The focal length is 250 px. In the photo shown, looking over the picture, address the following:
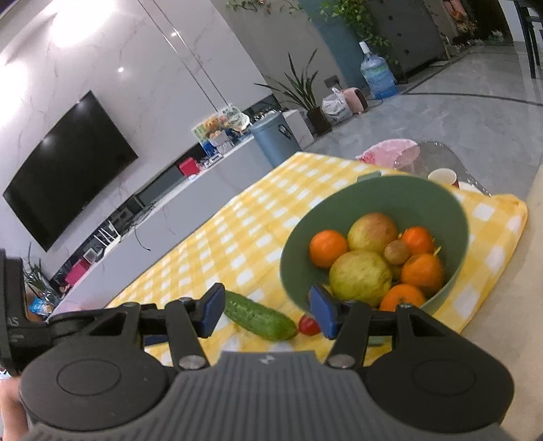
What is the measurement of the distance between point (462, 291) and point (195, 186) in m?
1.713

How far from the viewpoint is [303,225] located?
0.307 m

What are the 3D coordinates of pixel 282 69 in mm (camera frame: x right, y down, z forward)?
(137, -1367, 1892)

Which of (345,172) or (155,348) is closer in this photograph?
(155,348)

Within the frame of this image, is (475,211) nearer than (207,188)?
Yes

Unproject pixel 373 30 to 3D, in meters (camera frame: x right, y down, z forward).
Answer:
(1.047, -1.932, 1.755)

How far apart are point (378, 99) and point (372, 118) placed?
0.490 meters

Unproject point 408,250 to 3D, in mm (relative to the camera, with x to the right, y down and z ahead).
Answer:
(147, 24, 235)

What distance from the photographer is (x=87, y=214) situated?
1.705 metres

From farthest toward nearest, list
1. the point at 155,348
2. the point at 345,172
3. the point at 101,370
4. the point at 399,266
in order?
the point at 345,172, the point at 155,348, the point at 399,266, the point at 101,370

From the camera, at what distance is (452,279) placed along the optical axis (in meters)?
0.147

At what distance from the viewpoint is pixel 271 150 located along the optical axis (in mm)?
1653

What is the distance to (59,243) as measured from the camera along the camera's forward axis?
166.4 cm

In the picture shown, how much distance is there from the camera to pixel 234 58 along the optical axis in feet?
5.634

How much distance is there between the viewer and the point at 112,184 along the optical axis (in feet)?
5.635

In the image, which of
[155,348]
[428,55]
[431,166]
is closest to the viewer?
[155,348]

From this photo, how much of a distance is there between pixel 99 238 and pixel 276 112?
1.714 metres

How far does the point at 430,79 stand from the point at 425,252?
2584 millimetres

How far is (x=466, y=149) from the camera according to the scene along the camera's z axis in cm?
91.2

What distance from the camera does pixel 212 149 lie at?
1886 millimetres

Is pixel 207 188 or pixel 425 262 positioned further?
pixel 207 188

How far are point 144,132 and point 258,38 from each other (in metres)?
1.230

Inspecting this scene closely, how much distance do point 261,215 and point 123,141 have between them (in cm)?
158.3
